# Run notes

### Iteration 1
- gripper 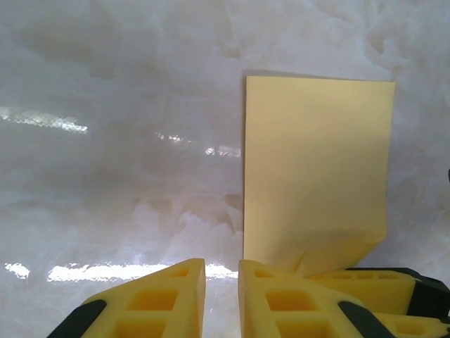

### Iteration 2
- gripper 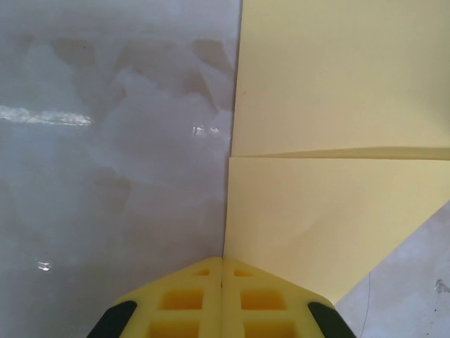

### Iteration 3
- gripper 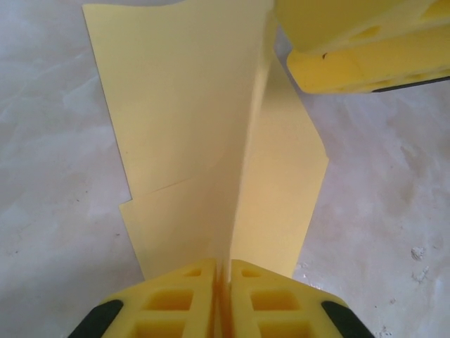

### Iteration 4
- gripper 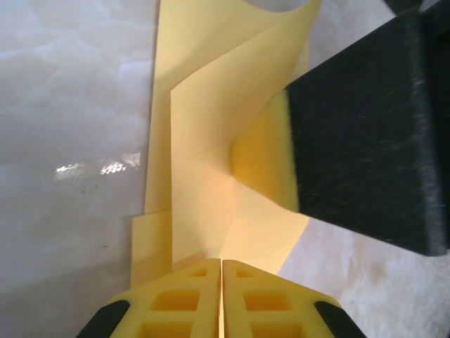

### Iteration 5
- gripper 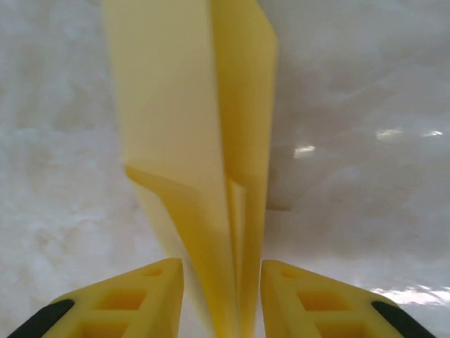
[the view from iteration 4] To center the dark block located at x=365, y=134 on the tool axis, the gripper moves 3 cm to the right and 5 cm up.
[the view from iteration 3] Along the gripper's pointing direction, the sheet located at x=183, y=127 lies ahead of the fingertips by 5 cm.
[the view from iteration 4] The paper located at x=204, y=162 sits 4 cm from the gripper's fingertips.
